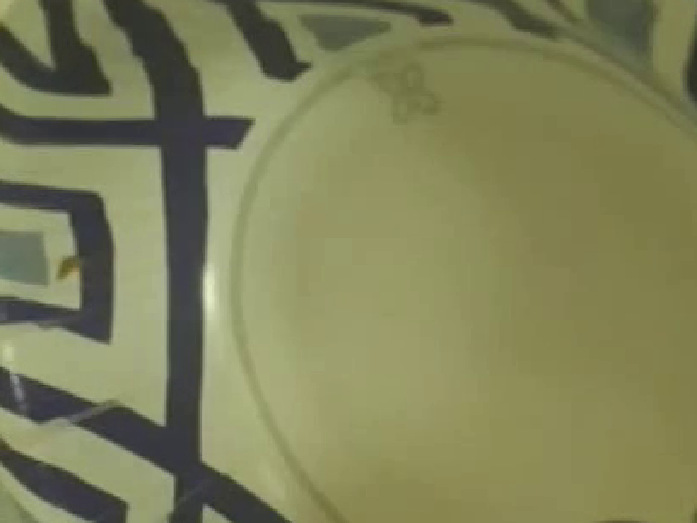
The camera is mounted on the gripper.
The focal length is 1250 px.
In the actual world, pixel column 137, row 147 is how far from pixel column 588, row 144? Round it.
=> 7 cm
Estimate the distance between the camera and pixel column 610, row 272. Round it.
=> 19 cm
camera to pixel column 137, row 147 distance pls
Round it.
=> 20 cm
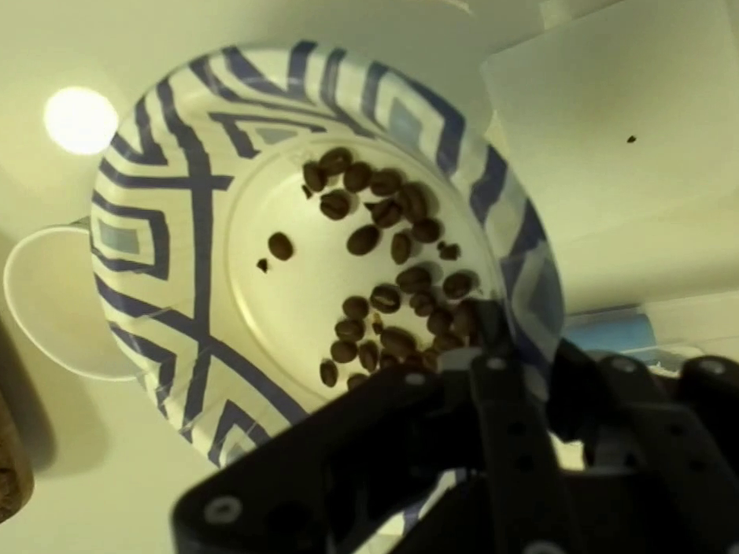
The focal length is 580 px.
In the actual world, pixel column 334, row 168 is how far from pixel column 191, row 120? Round it.
=> 4 cm
Estimate the distance between the camera and pixel column 6, row 141. Round it.
=> 39 cm
camera to pixel column 191, row 120 distance pls
Round it.
=> 15 cm
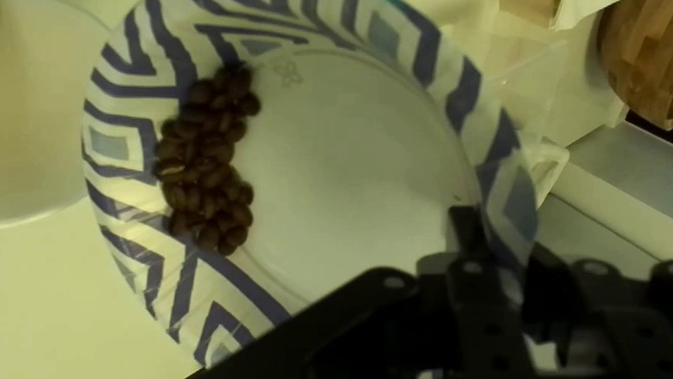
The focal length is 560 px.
In the actual world, pixel column 591, row 294 is how far from pixel column 452, row 214? Round it.
=> 6 cm
Estimate the distance between the camera and pixel column 162, row 345. Round it.
=> 50 cm
camera to pixel column 580, row 157 distance pls
Round it.
=> 99 cm
